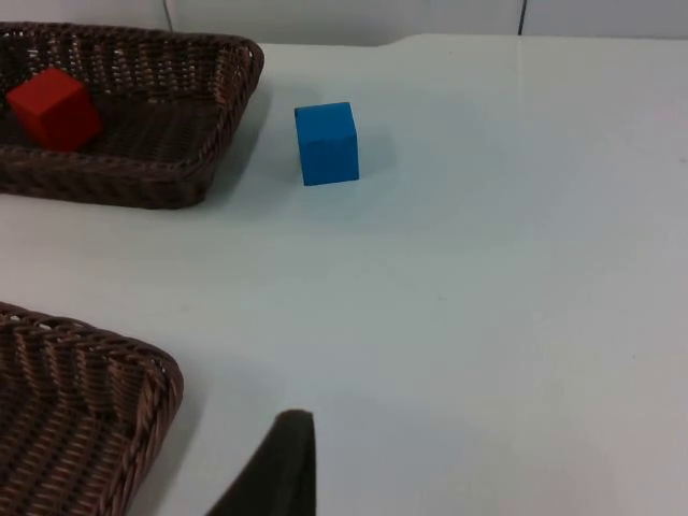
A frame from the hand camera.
A gripper closing on the red cube at (53, 108) needs an opening of about 0.067 metres.
A gripper closing on the blue cube at (328, 143) needs an opening of about 0.051 metres.
Along the camera's viewing axis, the blue cube at (328, 143) is 0.549 metres out.
